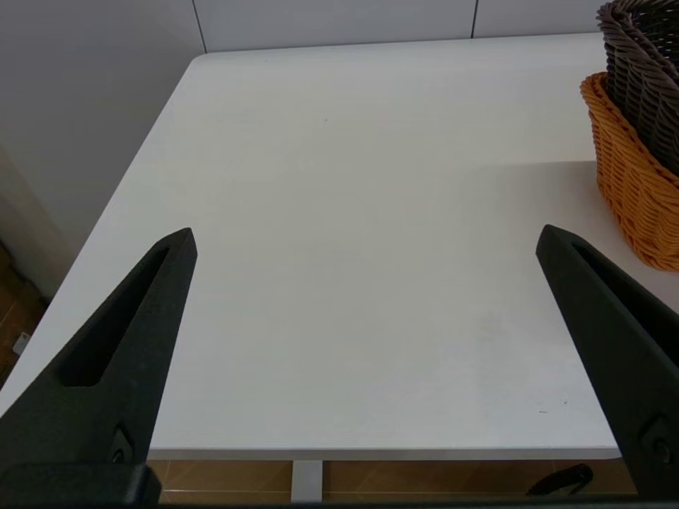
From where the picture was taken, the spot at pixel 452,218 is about 0.412m away.
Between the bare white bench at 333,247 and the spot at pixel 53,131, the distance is 0.712m.
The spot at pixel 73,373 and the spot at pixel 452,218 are 0.369m apart.
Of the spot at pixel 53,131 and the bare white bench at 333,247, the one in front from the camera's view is the bare white bench at 333,247.
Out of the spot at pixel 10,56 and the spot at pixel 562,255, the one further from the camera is the spot at pixel 10,56.
